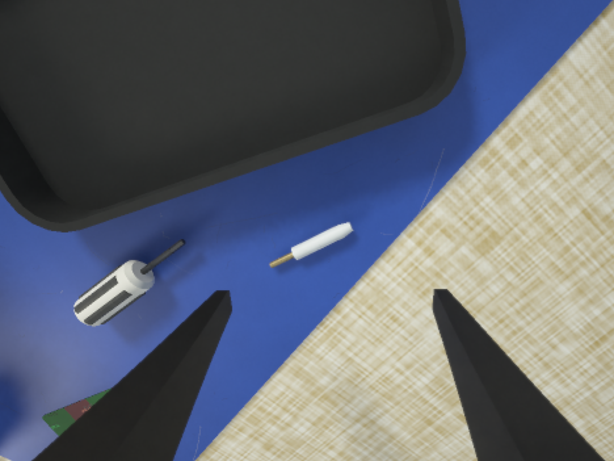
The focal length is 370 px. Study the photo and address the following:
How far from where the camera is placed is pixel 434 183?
0.725 ft

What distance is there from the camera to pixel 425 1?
187 mm

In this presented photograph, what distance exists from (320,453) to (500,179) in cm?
25.5

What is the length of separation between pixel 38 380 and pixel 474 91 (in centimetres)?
36.2

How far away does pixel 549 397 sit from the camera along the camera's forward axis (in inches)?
10.62

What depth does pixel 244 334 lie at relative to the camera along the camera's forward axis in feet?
0.886

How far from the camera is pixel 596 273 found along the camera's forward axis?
0.233m

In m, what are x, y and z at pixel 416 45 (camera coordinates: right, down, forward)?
(0.059, -0.098, 0.194)

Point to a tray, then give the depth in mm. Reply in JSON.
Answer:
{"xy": [173, 87], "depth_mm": 214}

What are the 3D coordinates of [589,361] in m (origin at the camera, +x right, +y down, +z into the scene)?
(0.208, 0.096, 0.256)

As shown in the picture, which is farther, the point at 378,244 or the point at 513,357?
the point at 513,357

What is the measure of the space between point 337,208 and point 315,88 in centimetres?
7.1

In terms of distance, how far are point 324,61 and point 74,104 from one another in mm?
142

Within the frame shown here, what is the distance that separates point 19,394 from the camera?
306mm

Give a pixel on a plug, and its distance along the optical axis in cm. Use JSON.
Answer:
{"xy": [315, 243], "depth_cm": 23.2}

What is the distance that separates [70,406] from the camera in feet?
1.001

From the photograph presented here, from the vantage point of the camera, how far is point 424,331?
259 millimetres

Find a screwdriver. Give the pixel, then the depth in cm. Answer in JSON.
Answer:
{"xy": [118, 289], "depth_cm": 23.9}
